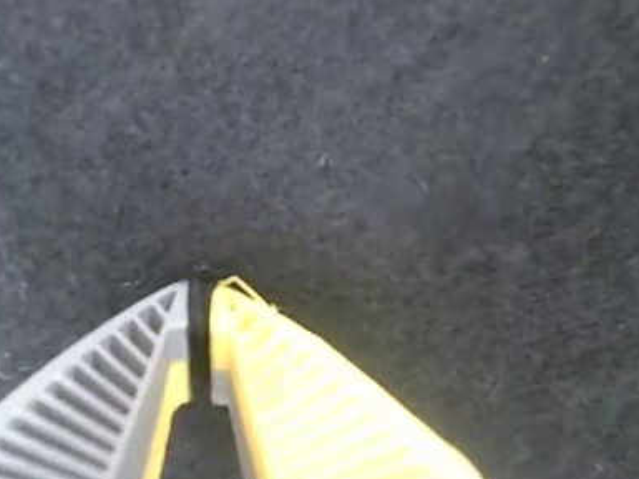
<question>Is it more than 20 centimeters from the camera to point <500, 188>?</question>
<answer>no</answer>
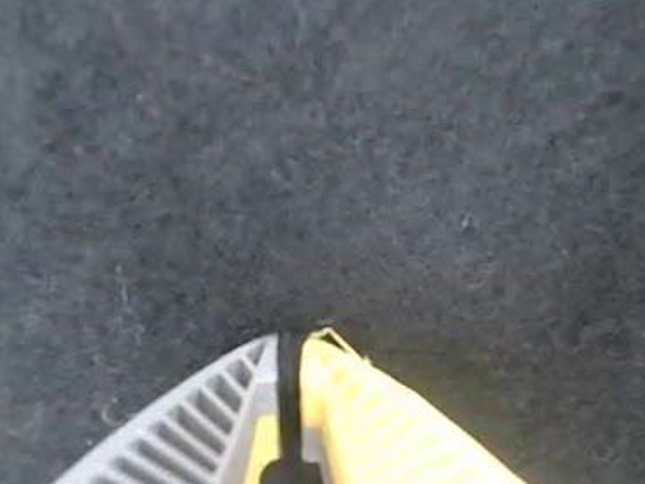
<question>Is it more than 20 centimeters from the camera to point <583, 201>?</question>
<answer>no</answer>
